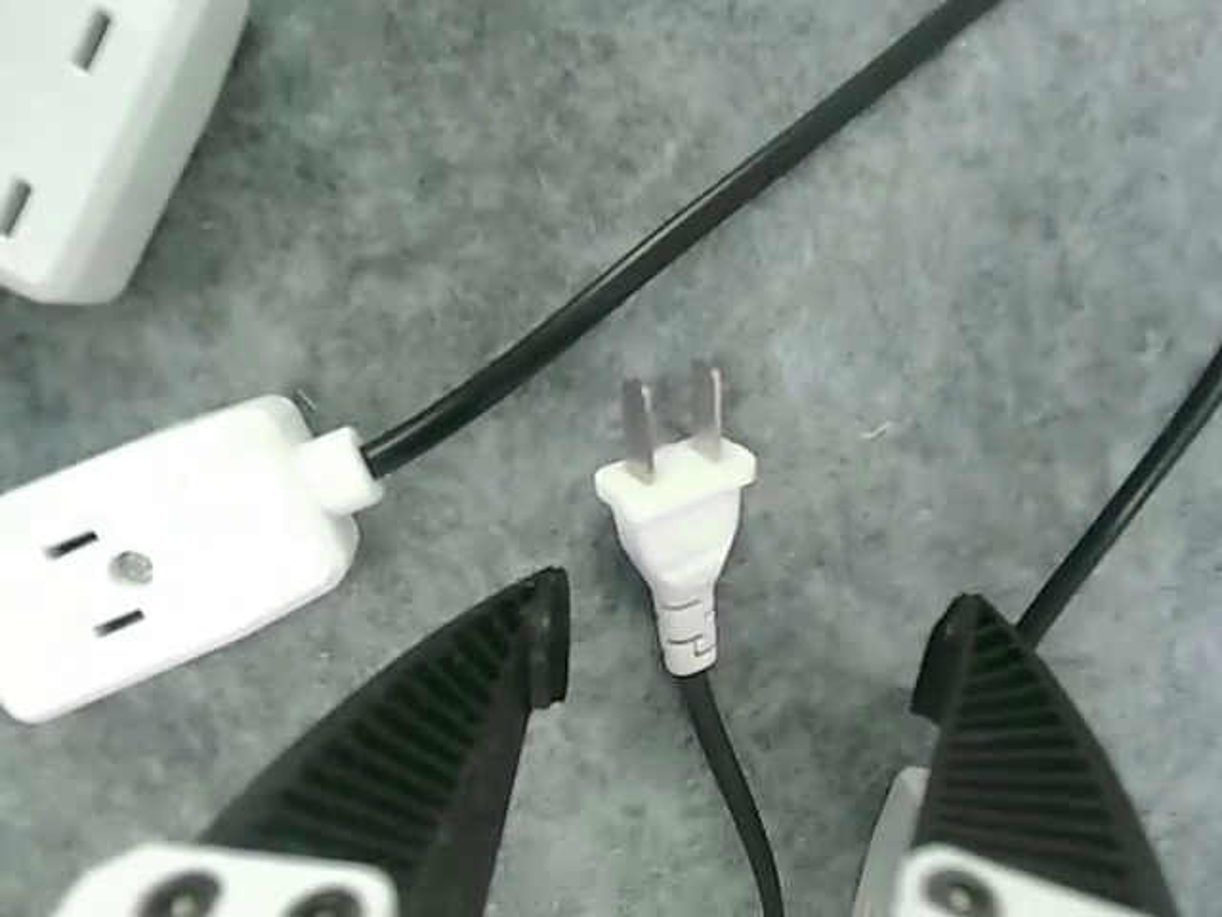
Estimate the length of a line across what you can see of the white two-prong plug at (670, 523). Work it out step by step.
Physical size ≈ 2.0 cm
Endpoints: (621, 544), (740, 496)
Size in the image = sqrt((740 - 621)^2 + (544 - 496)^2) = 128 px
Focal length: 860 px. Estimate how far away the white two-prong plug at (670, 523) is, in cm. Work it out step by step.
Depth = focal length * physical size / size in the image = 860 * 2.0 / 128 = 13.4 cm
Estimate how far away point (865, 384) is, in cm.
14.8
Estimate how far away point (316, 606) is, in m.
0.140
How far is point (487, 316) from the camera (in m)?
0.136
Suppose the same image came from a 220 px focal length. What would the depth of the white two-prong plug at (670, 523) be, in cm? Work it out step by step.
Depth = focal length * physical size / size in the image = 220 * 2.0 / 128 = 3.4 cm
